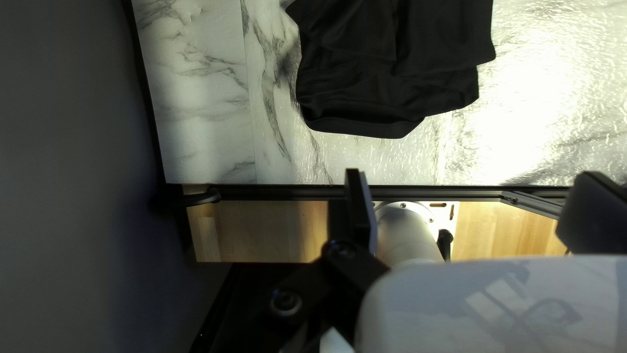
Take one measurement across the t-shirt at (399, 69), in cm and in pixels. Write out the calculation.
Actual size: about 24.8 cm
Edges: (298, 69), (476, 69)
Size in the image = 476 - 298 = 178 px
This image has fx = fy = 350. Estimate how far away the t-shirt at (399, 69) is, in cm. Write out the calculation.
Depth = focal length * actual size / size in the image = 350 * 24.8 / 178 = 48.8 cm
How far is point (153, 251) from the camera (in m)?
0.606
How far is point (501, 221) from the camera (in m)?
0.603
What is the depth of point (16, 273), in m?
0.358
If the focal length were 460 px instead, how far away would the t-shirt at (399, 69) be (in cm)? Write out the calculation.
Depth = focal length * actual size / size in the image = 460 * 24.8 / 178 = 64.1 cm
